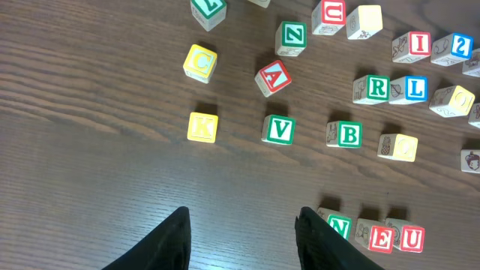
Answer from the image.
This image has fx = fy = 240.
Q1. If something were placed exactly halfway between the red-lettered cube near x=272, y=78 and the small wooden cube near x=452, y=47, would it appear to the right of the red-lettered cube near x=272, y=78?
A1. Yes.

Q2. After mirroring the image left-to-right, would the small wooden cube near x=452, y=47 sit to the right or left of the yellow cube near x=200, y=62?
A2. Left.

